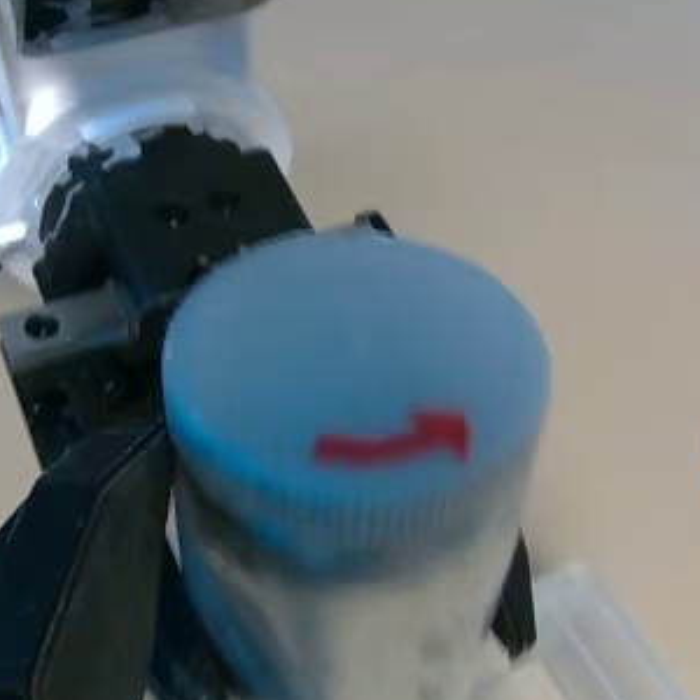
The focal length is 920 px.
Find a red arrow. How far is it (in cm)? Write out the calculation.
Pixel: (432, 430)
Opposite edges: (315, 442), (469, 434)
Span in pixels = √((469 − 315)² + (442 − 434)²) = 154 px
True span ≈ 1.9 cm
Depth = focal length × true span ÷ span in pixels = 920 × 1.9 ÷ 154 = 11.4 cm
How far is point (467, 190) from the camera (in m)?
0.41
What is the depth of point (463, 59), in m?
0.48
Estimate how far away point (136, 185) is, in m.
0.17
